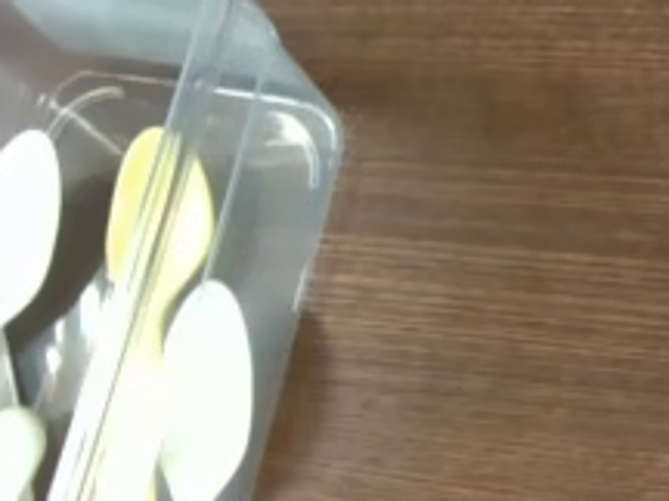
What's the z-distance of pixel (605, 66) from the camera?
About 296 mm.

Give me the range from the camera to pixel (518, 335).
About 284 mm.

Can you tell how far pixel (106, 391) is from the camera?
About 306 mm.

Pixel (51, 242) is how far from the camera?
About 326 mm.

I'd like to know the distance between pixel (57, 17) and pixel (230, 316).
About 108 mm.

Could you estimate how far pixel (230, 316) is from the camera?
About 292 mm.

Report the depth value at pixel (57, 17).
About 323 mm.

